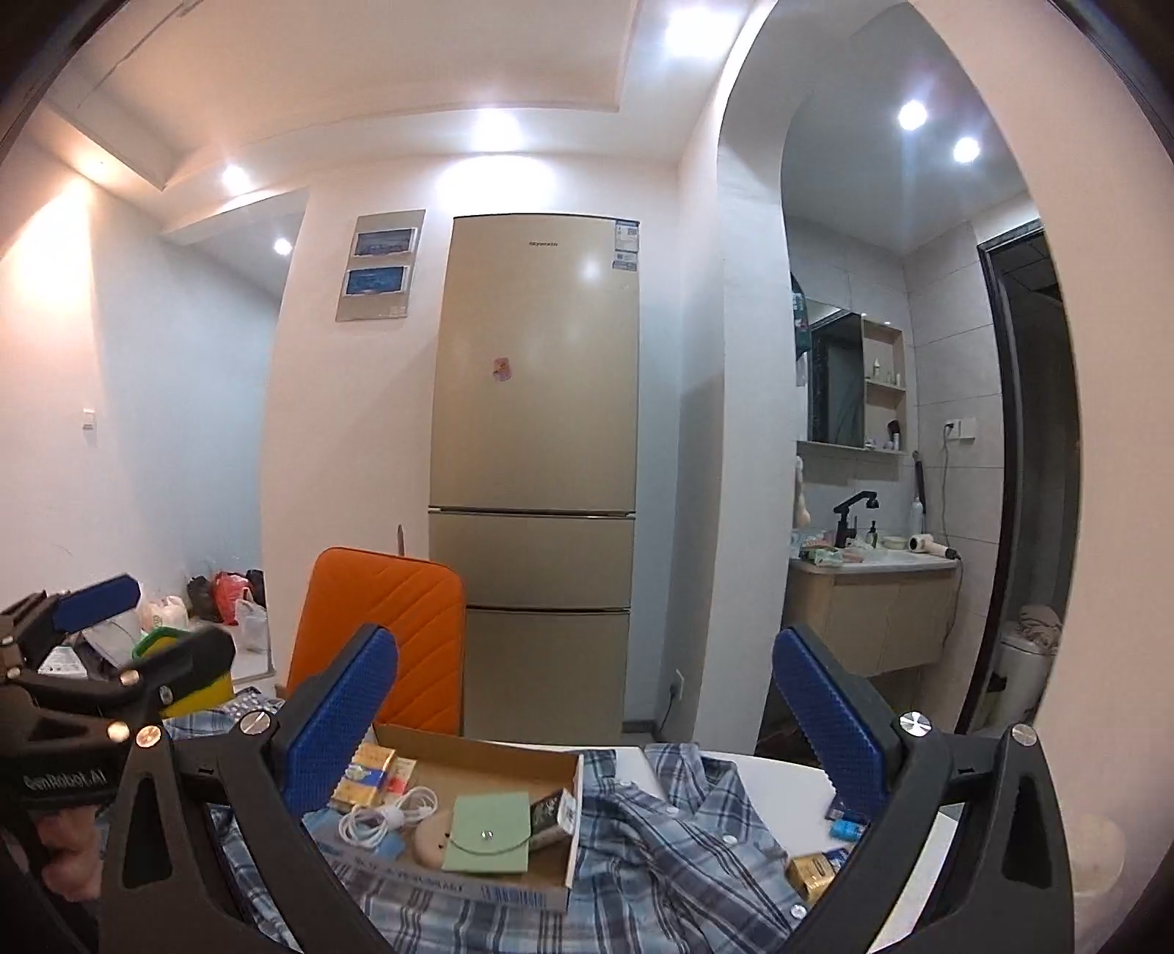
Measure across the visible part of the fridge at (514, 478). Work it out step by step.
True span ≈ 50.8 cm
Opposite edges: (430, 477), (635, 480)
Span in the image = √((635 - 430)² + (480 - 477)²) = 205 px
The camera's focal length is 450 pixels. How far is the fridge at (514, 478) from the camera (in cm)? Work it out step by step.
Distance from the camera = focal length · true span / span in the image = 450 · 50.8 / 205 = 111.5 cm
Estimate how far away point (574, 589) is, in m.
1.109
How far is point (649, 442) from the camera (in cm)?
163.4
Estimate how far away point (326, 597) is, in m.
0.713
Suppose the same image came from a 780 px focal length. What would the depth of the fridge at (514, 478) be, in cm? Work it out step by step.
Distance from the camera = focal length · true span / span in the image = 780 · 50.8 / 205 = 193.3 cm
